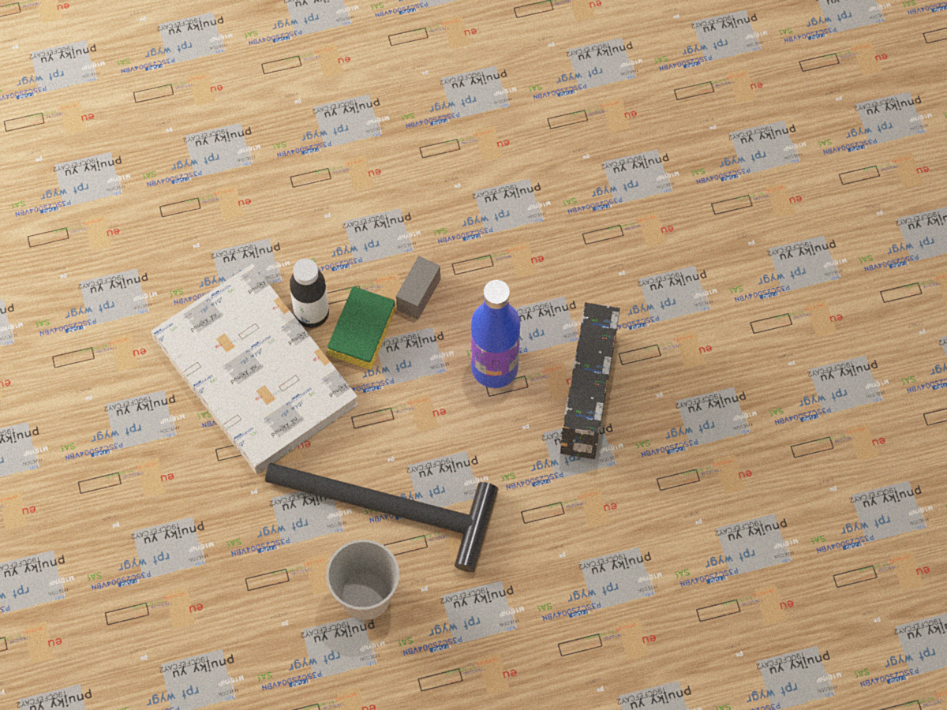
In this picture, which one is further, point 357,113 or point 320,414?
point 357,113

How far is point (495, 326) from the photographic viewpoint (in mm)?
2942

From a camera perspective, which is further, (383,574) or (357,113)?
(357,113)

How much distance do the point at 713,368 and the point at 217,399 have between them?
62.8cm

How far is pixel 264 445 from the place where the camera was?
9.955 ft

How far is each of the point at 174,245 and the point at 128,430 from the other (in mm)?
261

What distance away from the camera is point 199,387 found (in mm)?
3064

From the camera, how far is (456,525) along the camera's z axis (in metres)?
2.999

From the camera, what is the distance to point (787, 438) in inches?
120.81

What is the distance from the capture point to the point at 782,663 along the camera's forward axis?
116.36 inches

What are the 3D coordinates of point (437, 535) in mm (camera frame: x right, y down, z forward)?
(-44, 223, 3018)

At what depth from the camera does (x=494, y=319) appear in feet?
9.617

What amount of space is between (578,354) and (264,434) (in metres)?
0.403

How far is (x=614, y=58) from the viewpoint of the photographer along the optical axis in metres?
3.280

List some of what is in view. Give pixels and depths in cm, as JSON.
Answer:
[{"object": "hammer", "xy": [402, 507], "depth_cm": 300.6}, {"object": "block", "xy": [418, 287], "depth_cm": 310.1}]

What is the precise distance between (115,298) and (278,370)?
244mm

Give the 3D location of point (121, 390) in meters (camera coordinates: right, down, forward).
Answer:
(-0.446, 0.044, 3.093)
